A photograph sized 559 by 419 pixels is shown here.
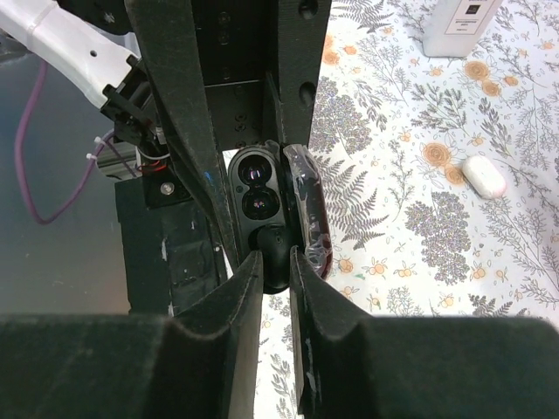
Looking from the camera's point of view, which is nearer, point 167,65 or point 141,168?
point 167,65

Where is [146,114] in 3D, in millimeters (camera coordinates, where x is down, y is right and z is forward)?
(-115, -155, 397)

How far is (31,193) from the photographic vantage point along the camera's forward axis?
1.653 ft

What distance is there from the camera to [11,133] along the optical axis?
1.773 feet

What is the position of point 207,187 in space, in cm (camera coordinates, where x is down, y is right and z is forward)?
(-1.1, -3.2, 15.1)

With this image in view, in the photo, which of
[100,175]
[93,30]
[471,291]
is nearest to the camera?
[93,30]

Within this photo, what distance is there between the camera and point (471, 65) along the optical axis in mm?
564

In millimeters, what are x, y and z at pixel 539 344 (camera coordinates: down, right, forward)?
(13, 25, 33)

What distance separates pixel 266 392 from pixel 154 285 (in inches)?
7.73

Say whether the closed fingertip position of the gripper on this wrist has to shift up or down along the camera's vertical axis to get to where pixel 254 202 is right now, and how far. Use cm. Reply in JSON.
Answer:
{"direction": "up", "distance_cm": 2.4}

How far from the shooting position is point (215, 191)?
150 millimetres

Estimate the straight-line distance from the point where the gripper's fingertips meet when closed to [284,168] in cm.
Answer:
3.9

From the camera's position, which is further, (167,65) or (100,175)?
(100,175)

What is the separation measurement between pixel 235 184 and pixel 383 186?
1.247 ft

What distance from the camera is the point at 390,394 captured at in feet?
0.10

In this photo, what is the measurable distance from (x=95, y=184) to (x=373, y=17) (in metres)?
0.55

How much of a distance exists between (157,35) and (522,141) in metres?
0.57

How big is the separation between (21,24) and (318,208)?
1.243 feet

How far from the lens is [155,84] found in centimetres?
13.1

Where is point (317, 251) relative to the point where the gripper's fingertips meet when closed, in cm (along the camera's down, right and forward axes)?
(-0.4, 1.7, -1.0)

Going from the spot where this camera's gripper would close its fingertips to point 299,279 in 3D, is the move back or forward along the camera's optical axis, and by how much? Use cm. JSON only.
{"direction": "back", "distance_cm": 4.2}

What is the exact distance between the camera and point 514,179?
0.49 meters

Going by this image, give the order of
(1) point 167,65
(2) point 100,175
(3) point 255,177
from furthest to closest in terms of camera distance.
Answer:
(2) point 100,175 > (3) point 255,177 > (1) point 167,65

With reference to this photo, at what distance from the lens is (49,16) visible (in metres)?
0.34

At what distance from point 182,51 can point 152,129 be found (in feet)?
1.01

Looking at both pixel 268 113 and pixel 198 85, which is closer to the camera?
pixel 198 85

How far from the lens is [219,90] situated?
16.6 centimetres
